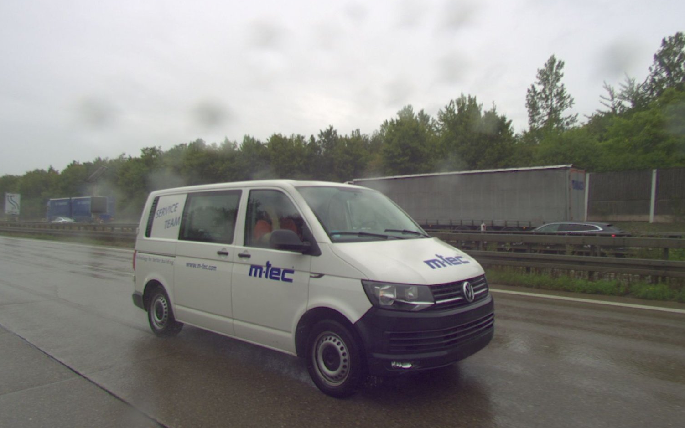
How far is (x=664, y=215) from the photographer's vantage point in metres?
29.2

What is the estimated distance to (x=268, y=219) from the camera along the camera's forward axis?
4701 mm

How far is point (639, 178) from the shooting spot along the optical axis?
99.0ft

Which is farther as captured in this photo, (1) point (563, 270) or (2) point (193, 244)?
(1) point (563, 270)

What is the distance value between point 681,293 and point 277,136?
57.2 m

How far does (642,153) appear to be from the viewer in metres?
32.9

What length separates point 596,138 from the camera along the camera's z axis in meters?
39.2

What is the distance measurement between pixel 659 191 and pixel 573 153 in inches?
229

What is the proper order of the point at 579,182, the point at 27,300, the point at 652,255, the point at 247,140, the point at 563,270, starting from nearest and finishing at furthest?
1. the point at 27,300
2. the point at 652,255
3. the point at 563,270
4. the point at 579,182
5. the point at 247,140

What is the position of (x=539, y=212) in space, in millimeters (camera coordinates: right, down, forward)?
(9688, -71, 22304)

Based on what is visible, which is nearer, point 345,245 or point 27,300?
point 345,245

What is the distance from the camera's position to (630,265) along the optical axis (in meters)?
8.97

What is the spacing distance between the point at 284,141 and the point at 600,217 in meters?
40.7

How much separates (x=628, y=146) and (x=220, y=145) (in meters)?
49.3

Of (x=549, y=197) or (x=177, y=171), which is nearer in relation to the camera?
(x=549, y=197)

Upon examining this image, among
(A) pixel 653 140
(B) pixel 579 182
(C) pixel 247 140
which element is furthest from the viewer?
(C) pixel 247 140

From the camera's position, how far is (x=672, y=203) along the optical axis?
2889 centimetres

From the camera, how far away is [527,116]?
164 feet

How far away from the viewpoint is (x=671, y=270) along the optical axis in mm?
8493

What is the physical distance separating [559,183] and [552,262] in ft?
43.7

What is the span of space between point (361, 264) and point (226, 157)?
60728mm

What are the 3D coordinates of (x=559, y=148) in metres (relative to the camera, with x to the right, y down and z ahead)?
(15.99, -4.67, 33.36)

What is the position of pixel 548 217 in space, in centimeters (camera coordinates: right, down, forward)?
(1000, 15, 2199)
